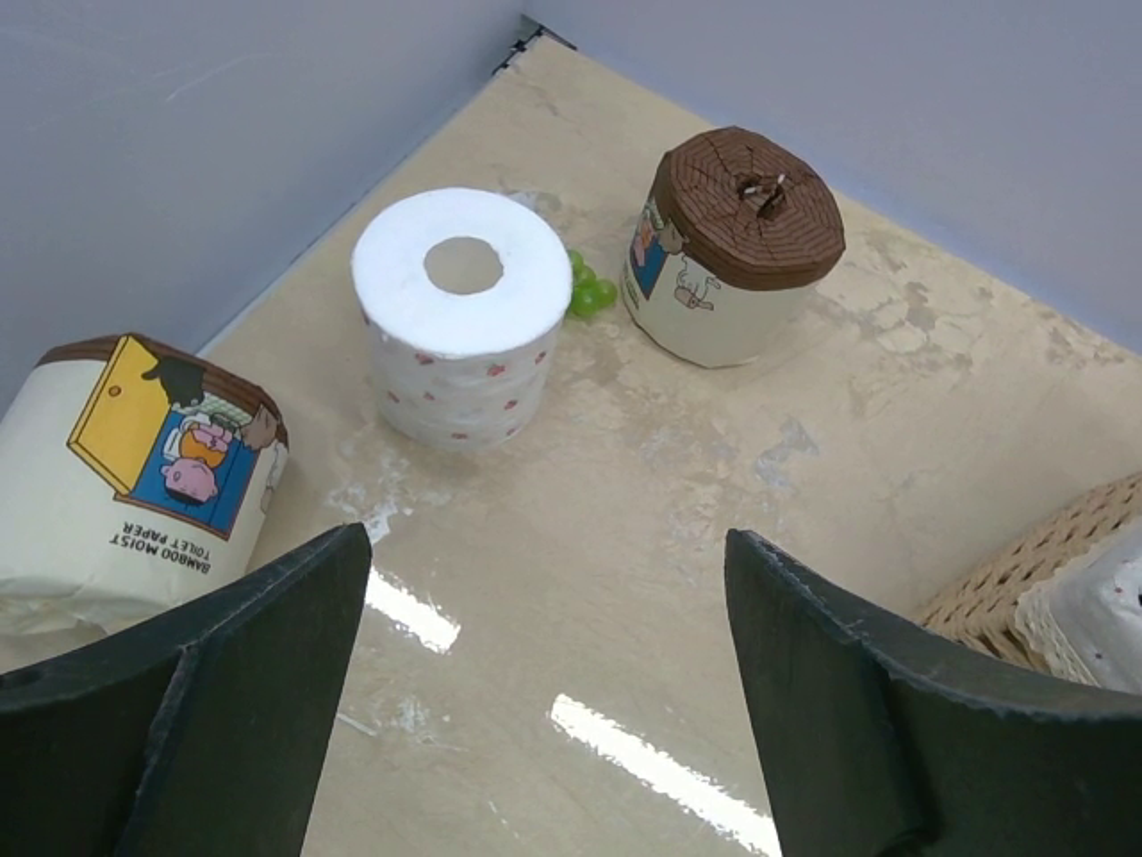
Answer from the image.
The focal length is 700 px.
### Check whether the width of the white roll located at (461, 361) is under 24 centimetres. Write 1 for yes and 0 for no.
1

### Give me the direct distance from the cream-wrapped paper towel roll located at (145, 456) to the white roll located at (461, 361). (Unit: centimetres) A rough figure will do. Write numbers in words.
fourteen centimetres

### From where this photo was taken, how far away is the cream-wrapped paper towel roll located at (145, 456)? (Unit: centimetres) A rough figure will do. Write numbers in words.
twenty-nine centimetres

### What is the distance between the camera and the white roll located at (461, 361)? (Unit: centimetres) A rough figure will do. Write numbers in words.
thirty-three centimetres

### Tell me the actual length of the white roll located at (461, 361). (Unit: centimetres) A rough figure will do. Write numbers in words.
fifteen centimetres

